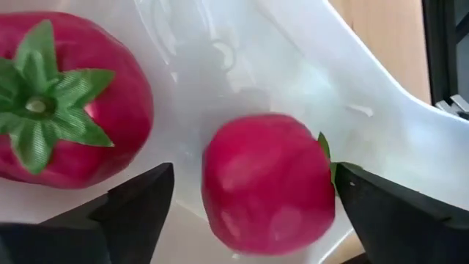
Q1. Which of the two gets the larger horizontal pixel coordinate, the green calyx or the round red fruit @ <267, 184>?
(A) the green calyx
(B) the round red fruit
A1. (B) the round red fruit

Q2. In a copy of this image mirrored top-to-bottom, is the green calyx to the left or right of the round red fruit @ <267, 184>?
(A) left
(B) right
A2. (A) left

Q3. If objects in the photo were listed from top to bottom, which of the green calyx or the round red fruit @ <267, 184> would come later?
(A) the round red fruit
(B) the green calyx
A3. (A) the round red fruit

